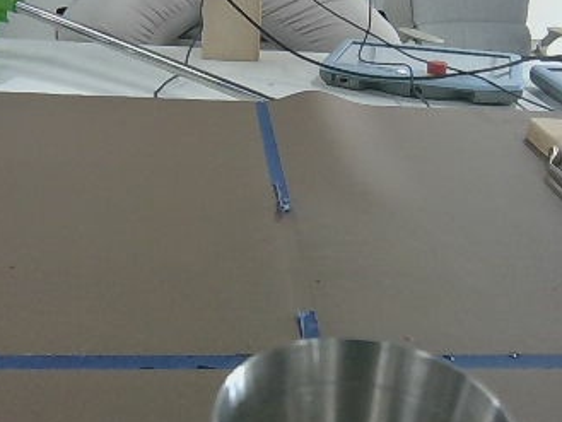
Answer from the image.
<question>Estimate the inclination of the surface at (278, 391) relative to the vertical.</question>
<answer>14°</answer>
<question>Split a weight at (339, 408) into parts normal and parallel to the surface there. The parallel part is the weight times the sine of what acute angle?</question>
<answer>74°</answer>
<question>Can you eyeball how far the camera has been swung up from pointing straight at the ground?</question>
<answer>66°</answer>
